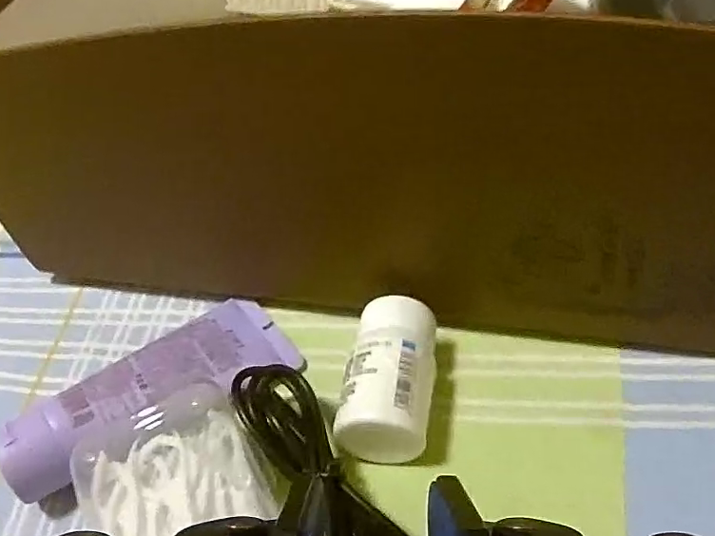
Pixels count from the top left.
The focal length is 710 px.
Q1. wondering how long the small white bottle near (x=392, y=370) is
(in centimetres)
A1. 5.2 centimetres.

Q2. Find the true width of the small white bottle near (x=392, y=370). (in centimetres)
A2. 2.6 centimetres.

Q3. hey which is further back, the small white bottle near (x=392, y=370) or the purple tube near (x=233, y=335)
A3. The purple tube.

